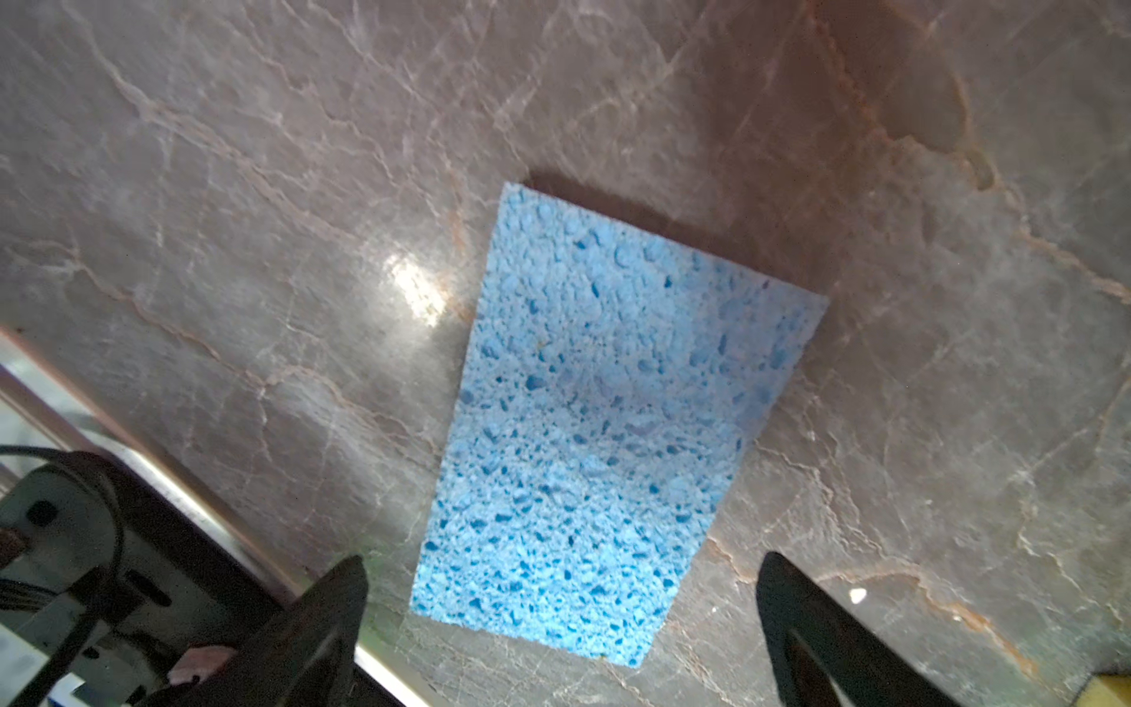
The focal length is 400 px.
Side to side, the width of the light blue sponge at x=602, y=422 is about 7.3 cm.
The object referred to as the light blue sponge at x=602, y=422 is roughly 11.8 cm long.
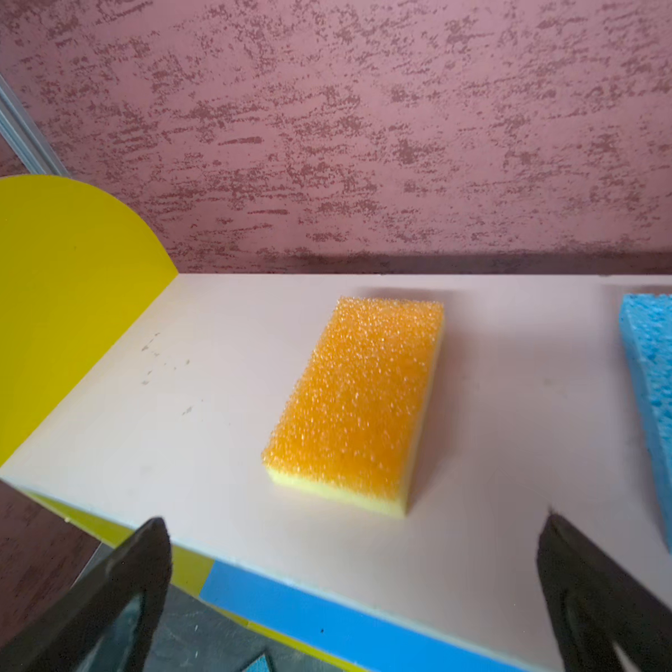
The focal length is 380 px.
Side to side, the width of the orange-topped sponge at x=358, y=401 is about 7.2 cm.
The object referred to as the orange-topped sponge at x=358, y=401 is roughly 11.6 cm long.
